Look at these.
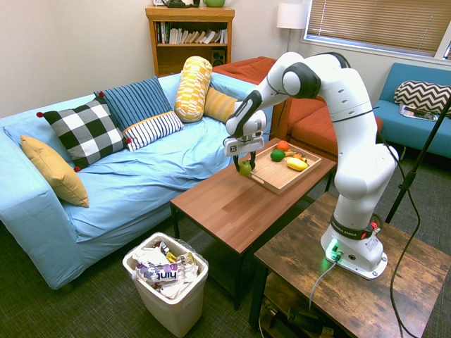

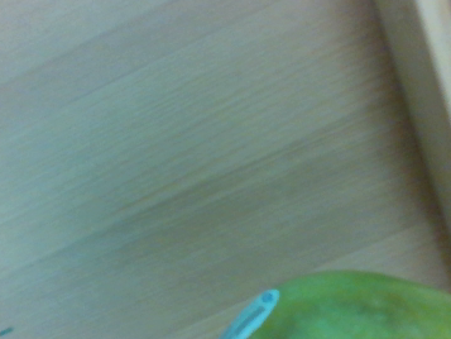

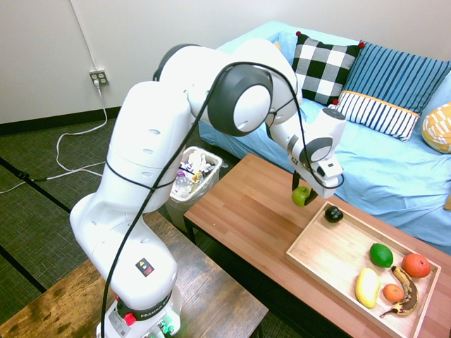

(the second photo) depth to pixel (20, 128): 9.0 inches.
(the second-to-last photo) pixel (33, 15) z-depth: 8.8 inches.
